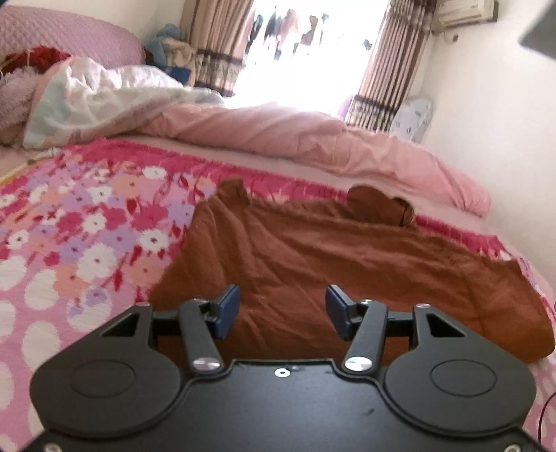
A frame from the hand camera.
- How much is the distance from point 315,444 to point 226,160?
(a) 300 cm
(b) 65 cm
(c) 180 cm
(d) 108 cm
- (b)
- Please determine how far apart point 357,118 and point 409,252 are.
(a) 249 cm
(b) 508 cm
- (a)
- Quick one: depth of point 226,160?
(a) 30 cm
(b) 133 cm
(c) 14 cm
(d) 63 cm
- (d)
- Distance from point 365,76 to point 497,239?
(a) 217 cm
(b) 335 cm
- (a)
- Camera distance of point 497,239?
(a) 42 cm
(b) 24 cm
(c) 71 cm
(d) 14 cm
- (c)
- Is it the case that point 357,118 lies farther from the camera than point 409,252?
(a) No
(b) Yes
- (b)
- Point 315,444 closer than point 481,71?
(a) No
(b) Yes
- (b)
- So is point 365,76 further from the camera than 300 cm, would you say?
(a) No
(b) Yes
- (a)
